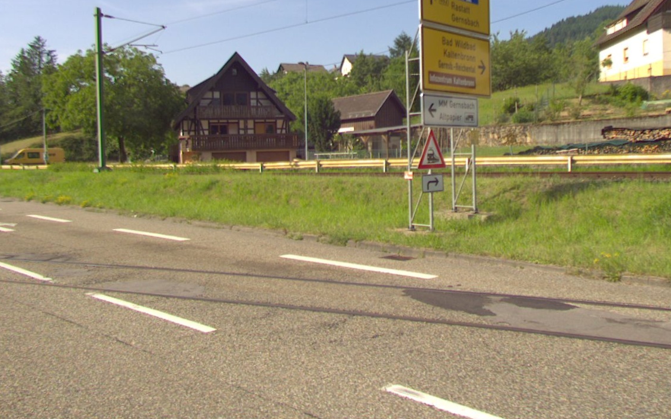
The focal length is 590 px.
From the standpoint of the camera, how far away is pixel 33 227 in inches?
581

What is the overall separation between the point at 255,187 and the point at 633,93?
35.4 meters

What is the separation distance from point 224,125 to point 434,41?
41970 mm

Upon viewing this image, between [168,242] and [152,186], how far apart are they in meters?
9.92

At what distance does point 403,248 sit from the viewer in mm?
10211

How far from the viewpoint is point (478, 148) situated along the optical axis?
4364 cm

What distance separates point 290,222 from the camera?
13056 millimetres

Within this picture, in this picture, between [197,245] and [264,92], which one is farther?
[264,92]

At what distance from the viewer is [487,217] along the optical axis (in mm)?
11351

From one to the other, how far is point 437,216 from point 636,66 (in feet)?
167

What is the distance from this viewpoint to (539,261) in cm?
844

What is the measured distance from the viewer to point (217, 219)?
1459cm

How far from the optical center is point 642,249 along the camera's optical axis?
8.32 metres

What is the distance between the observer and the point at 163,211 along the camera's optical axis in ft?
54.0

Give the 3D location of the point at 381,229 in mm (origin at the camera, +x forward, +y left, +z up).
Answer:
(11533, -897, -373)

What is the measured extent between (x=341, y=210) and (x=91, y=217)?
26.7 ft

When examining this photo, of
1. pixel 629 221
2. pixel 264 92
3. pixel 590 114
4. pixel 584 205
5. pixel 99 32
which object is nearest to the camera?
pixel 629 221

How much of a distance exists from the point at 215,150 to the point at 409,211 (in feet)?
118

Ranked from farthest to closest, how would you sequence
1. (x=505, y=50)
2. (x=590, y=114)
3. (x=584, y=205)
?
(x=505, y=50) > (x=590, y=114) > (x=584, y=205)

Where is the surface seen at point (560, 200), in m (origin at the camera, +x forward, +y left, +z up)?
(11.49, -4.39, 0.17)

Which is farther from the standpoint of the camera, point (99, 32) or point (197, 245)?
point (99, 32)

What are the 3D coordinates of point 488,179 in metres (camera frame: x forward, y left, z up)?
(13.89, -3.61, 0.68)

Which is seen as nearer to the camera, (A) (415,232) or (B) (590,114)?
(A) (415,232)
